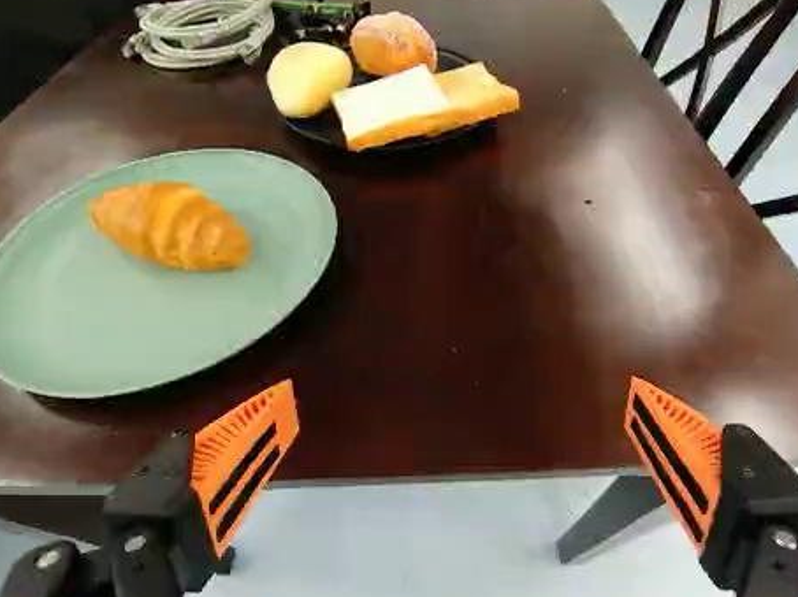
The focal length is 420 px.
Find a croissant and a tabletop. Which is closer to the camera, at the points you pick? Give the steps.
Croissant: pixel (173, 227), depth ≈ 30.4 cm
Tabletop: pixel (529, 248), depth ≈ 35.3 cm
Comparison: 30.4 < 35.3
Answer: croissant
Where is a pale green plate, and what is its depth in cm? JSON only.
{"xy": [71, 320], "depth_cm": 29.0}
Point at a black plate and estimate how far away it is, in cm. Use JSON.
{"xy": [301, 129], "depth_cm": 44.4}
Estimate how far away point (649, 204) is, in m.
0.392
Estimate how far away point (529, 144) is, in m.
0.449
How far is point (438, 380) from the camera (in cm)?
27.4
